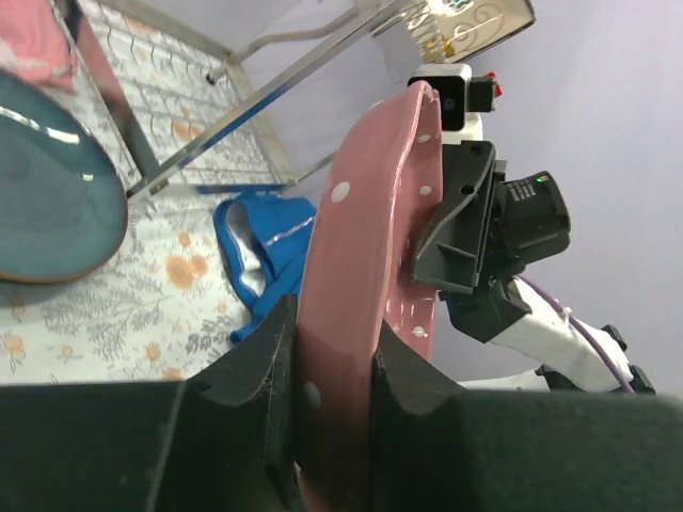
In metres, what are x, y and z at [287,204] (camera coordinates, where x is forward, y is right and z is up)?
(0.767, -0.083, 0.102)

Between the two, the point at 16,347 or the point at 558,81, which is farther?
the point at 558,81

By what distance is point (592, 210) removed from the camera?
704 millimetres

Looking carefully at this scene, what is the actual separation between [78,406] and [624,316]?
0.848 meters

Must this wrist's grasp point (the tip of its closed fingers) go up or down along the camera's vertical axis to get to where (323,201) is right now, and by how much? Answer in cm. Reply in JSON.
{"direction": "up", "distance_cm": 3.5}

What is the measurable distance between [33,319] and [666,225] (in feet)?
2.818

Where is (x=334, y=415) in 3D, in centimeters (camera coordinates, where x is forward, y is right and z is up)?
(10.1, 0.0, -3.8)

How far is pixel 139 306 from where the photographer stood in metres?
0.449

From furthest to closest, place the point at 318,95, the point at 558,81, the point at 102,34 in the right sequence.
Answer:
1. the point at 318,95
2. the point at 558,81
3. the point at 102,34

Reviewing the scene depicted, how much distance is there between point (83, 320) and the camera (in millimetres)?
388

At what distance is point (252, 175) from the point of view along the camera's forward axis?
811 millimetres

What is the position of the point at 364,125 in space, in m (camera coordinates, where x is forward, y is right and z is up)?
(0.132, 0.010, 0.042)

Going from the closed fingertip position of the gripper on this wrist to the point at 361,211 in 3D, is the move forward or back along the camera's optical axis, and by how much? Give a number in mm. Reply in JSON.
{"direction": "back", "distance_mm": 38}

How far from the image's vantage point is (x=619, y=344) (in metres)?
0.490

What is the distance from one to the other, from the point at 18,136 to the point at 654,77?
2.841 ft

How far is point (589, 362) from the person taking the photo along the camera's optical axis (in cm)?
45.1

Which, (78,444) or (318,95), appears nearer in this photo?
(78,444)

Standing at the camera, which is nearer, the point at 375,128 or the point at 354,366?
the point at 354,366

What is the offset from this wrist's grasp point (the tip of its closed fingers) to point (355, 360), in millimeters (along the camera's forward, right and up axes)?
(-50, 7, -6)

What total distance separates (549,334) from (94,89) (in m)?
0.606

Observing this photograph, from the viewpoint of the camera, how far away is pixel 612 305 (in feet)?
2.319

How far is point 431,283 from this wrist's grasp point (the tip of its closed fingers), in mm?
102

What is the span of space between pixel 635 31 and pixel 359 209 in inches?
31.81

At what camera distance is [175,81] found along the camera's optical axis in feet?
2.331

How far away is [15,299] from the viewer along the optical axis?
1.128 ft

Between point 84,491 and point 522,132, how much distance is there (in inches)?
32.50

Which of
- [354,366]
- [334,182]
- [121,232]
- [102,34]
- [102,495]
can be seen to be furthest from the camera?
[102,34]
